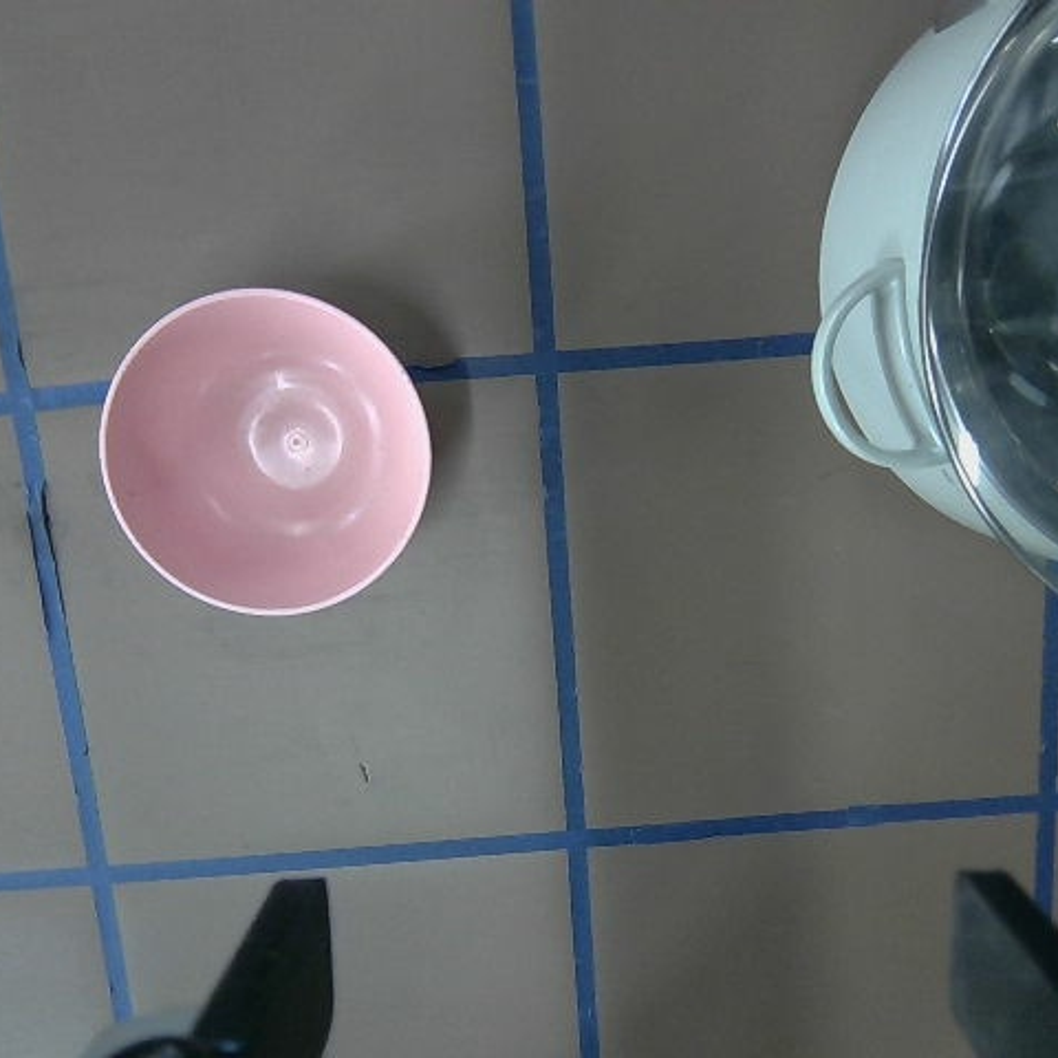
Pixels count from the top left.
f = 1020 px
Q1. Let me know whether the pink bowl exceeds 6 cm in width. True or false?
A1. true

Q2. Give me the range from the camera to the pink bowl. Answer in centimetres.
A2. 46.2 cm

